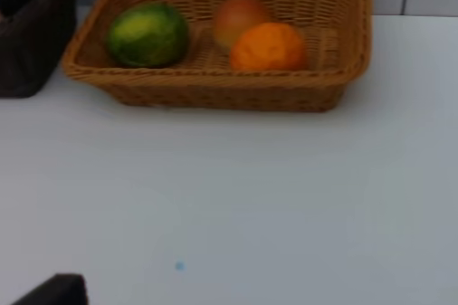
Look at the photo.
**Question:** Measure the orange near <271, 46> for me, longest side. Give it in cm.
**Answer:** 7 cm

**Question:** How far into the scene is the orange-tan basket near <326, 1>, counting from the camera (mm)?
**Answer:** 614 mm

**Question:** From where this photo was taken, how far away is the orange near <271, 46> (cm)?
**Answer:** 50 cm

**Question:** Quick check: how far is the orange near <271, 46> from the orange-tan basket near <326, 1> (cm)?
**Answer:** 14 cm

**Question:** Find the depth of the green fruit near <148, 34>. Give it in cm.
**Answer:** 54 cm

